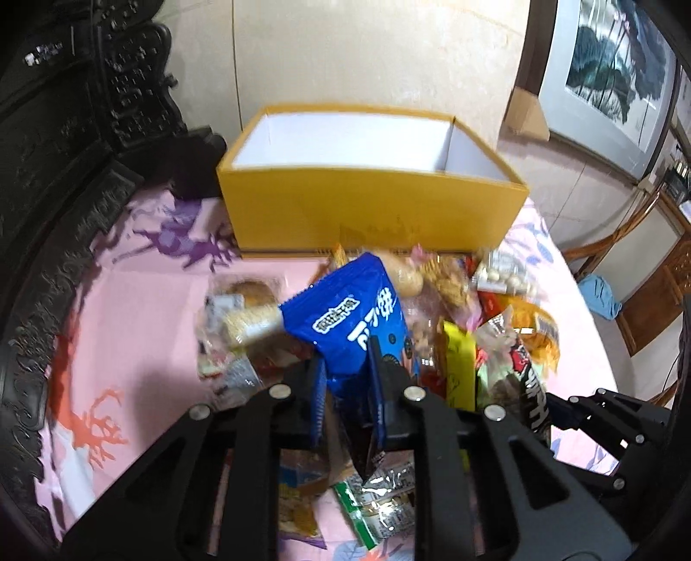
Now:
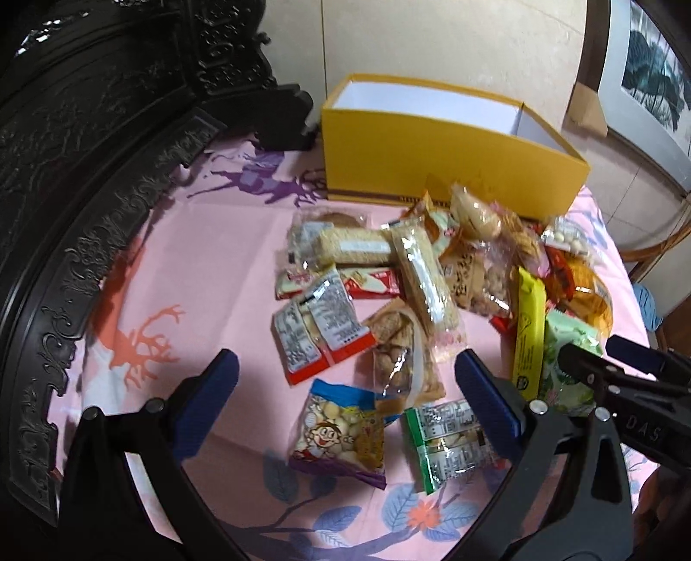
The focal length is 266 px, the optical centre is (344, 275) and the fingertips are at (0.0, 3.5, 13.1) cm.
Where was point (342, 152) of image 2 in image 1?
[245, 213]
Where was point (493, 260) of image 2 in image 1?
[416, 316]
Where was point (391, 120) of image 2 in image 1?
[293, 177]
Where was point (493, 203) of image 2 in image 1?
[416, 248]
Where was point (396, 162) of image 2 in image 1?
[304, 218]
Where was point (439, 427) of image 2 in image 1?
[369, 495]
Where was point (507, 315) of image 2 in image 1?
[435, 373]
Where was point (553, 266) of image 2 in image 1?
[486, 313]
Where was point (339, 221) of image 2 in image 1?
[249, 291]
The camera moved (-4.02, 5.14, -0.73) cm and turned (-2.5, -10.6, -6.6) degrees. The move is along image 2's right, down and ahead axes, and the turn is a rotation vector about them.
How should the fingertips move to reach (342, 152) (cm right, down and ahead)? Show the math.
Same point in image 1: (245, 213)
Lens distortion: too large to triangulate
Depth by eye: about 26.3 cm
Right of the camera: about -0.2 cm
Down from the camera: about -13.2 cm
From the fingertips = (right, down, depth) - fingertips = (-0.2, -13.2, 26.3) - (0.0, 3.5, 13.1) = (-0.2, -16.7, 13.2) cm
Between the fingers? no
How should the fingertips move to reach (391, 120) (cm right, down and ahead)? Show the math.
Same point in image 1: (293, 177)
Lens distortion: too large to triangulate
Depth by eye: about 22.3 cm
Right of the camera: about 4.5 cm
Down from the camera: about -15.0 cm
From the fingertips = (right, down, depth) - fingertips = (4.5, -15.0, 22.3) - (0.0, 3.5, 13.1) = (4.5, -18.5, 9.2) cm
Between the fingers? no
